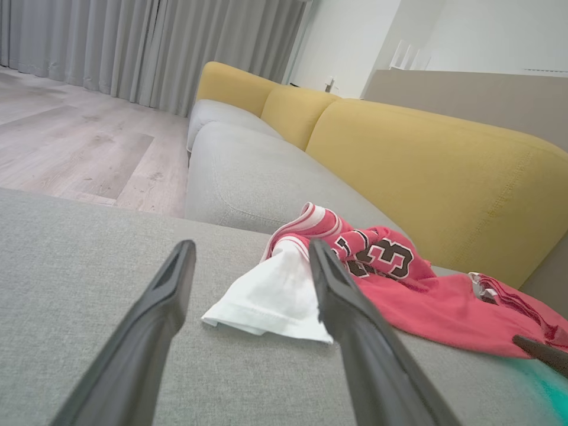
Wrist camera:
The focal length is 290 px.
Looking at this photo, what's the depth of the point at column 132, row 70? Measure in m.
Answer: 2.95
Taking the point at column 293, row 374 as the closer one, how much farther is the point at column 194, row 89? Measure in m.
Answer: 3.00
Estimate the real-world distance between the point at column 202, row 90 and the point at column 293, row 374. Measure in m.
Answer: 2.76
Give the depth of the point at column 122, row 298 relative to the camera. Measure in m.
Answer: 0.21
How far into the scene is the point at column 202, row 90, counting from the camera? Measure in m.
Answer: 2.57
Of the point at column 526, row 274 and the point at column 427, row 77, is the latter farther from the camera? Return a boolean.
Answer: true
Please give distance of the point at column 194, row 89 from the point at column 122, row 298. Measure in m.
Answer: 3.44
